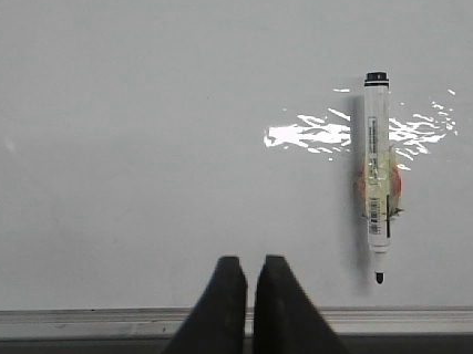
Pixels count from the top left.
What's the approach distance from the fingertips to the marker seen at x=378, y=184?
About 21.5 cm
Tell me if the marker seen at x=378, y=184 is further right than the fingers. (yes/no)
Yes
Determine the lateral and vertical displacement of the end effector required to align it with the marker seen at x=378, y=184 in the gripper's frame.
8.3 cm right, then 7.5 cm down
